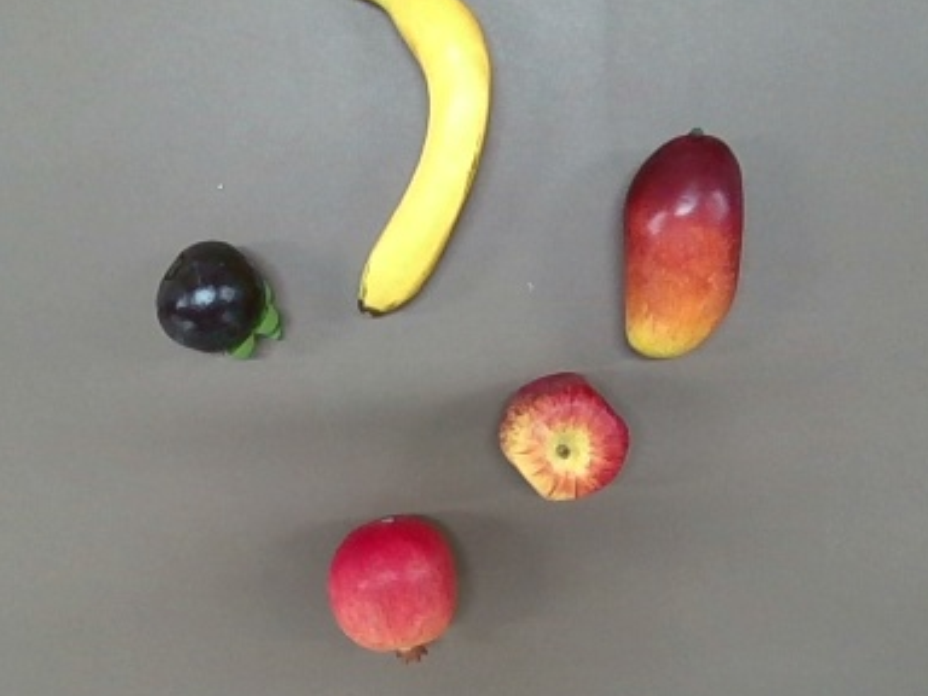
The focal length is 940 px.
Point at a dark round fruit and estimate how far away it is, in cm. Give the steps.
Location: (213, 291)
Edge pixels: (187, 347), (236, 249)
Size in pixels = √((236 − 187)² + (347 − 249)²) = 110 px
True size ≈ 6.0 cm
Distance from the camera = focal length × true size ÷ size in pixels = 940 × 6.0 ÷ 110 = 51.3 cm
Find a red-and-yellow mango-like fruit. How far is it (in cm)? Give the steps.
Location: (687, 189)
Edge pixels: (683, 136), (683, 354)
Size in pixels = 354 − 136 = 218 px
True size ≈ 11.5 cm
Distance from the camera = focal length × true size ÷ size in pixels = 940 × 11.5 ÷ 218 = 49.6 cm
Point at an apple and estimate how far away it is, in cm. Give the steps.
Location: (561, 436)
Edge pixels: (517, 391), (607, 482)
Size in pixels = √((607 − 517)² + (482 − 391)²) = 128 px
True size ≈ 7.0 cm
Distance from the camera = focal length × true size ÷ size in pixels = 940 × 7.0 ÷ 128 = 51.4 cm
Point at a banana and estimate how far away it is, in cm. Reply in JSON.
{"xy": [438, 27], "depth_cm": 49.3}
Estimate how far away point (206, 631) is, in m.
0.61
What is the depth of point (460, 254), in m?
0.55
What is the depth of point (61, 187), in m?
0.55
